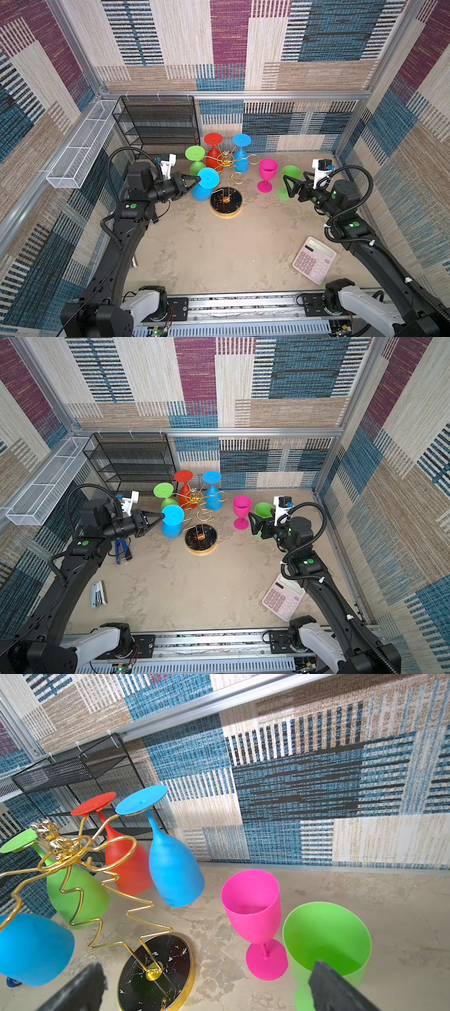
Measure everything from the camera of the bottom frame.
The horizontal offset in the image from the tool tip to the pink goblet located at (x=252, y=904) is 79 mm to the right.
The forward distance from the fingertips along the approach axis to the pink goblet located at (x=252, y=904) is 222 mm.
